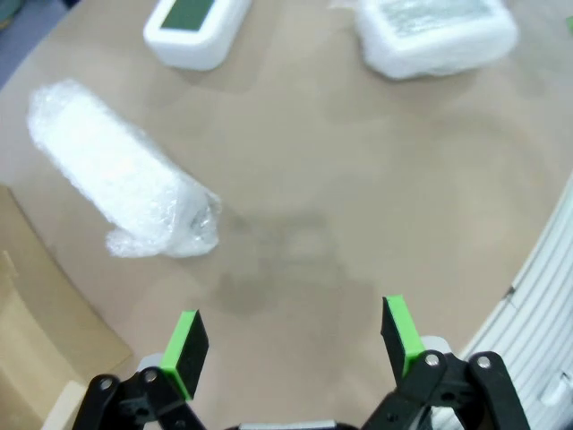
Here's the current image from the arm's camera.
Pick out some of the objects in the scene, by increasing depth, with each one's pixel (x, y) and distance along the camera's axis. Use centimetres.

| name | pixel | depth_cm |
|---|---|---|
| cardboard box | [50, 338] | 17.7 |
| bubble wrapped package | [155, 207] | 18.9 |
| bubble wrapped package | [400, 38] | 22.7 |
| white device | [185, 34] | 23.2 |
| white ribbed plastic panel | [532, 328] | 40.3 |

